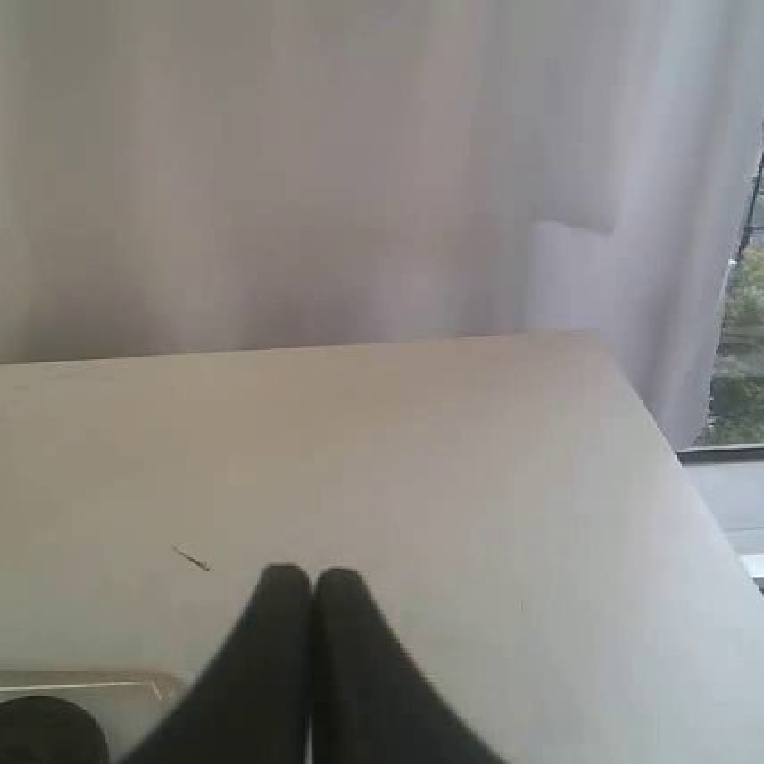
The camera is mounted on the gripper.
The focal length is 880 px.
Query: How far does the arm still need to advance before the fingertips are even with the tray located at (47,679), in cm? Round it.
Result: 31 cm
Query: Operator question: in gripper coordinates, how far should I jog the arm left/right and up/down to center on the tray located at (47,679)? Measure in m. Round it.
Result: Left 0.15 m and down 0.26 m
